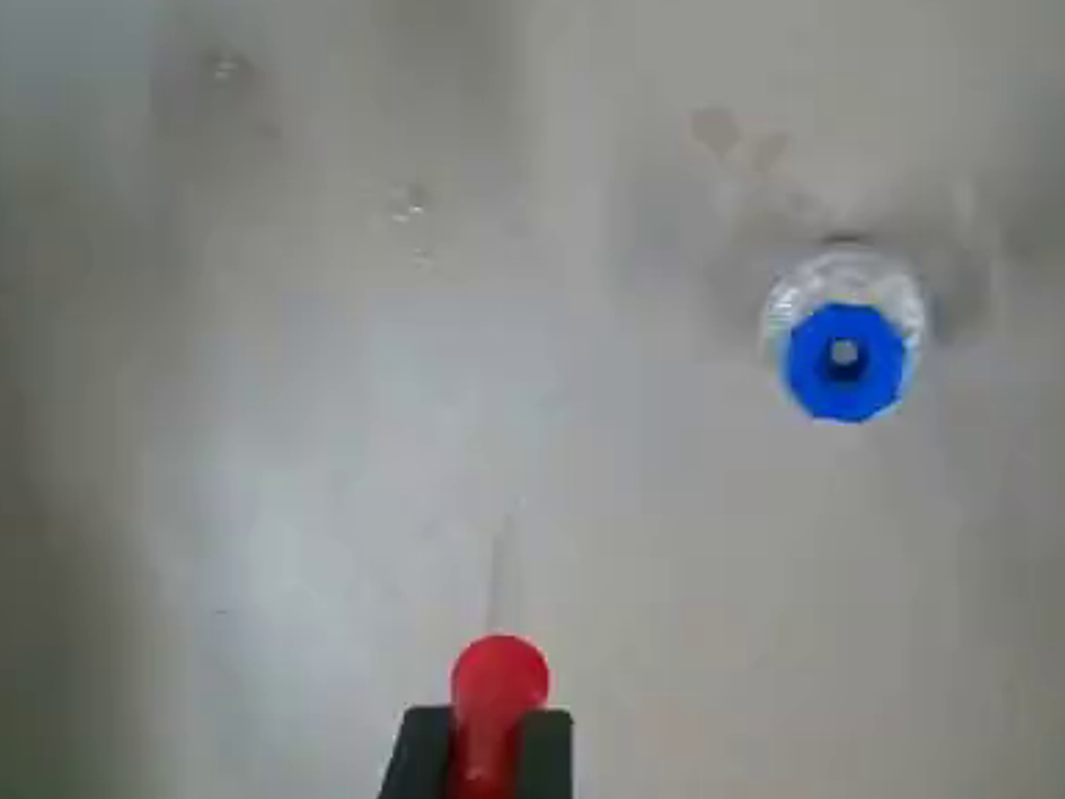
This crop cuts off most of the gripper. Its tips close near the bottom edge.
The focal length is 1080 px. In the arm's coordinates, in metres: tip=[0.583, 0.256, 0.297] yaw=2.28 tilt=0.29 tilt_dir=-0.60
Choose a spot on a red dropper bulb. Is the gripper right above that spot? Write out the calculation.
Red dropper bulb: pixel (491, 706)
Where the gripper would land: (734, 389)
Offset right in the picture: about 0.001 m
Offset up in the picture: about 0.010 m (measured in the arm's xy plane; from this camera angle, the point appears below the landing spot)
Picture right, in the arm's axes = (cos(yaw), sin(yaw)) = (cos(2.28), sin(2.28)) = (-0.651, 0.759)
Picture up, in the arm's axes = (-sin(yaw), cos(yaw)) = (-0.759, -0.651)
Move = offset right * picture right + offset up * picture up = 0.001 * (-0.651, 0.759) + 0.010 * (-0.759, -0.651) = (-0.008, -0.006) m
Goal = tip + move = (0.583, 0.256) + (-0.008, -0.006) = (0.575, 0.250) m
Distance to move = sqrt((-0.008)^2 + (-0.006)^2) = 0.010 m
Lined up (within 0.02 m)? 0.010 < 0.02, so yes
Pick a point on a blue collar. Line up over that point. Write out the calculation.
Blue collar: pixel (845, 352)
Where the gripper would land: (734, 389)
Offset right in the picture: about 0.044 m
Offset up in the picture: about 0.030 m
Picture right, in the arm's axes = (cos(yaw), sin(yaw)) = (cos(2.28), sin(2.28)) = (-0.651, 0.759)
Picture up, in the arm's axes = (-sin(yaw), cos(yaw)) = (-0.759, -0.651)
Move = offset right * picture right + offset up * picture up = 0.044 * (-0.651, 0.759) + 0.030 * (-0.759, -0.651) = (-0.051, 0.014) m
Goal = tip + move = (0.583, 0.256) + (-0.051, 0.014) = (0.532, 0.270) m
Distance to move = sqrt((-0.051)^2 + 0.014^2) = 0.053 m
Already lined up (within 0.02 m)? 0.053 >= 0.02, so no
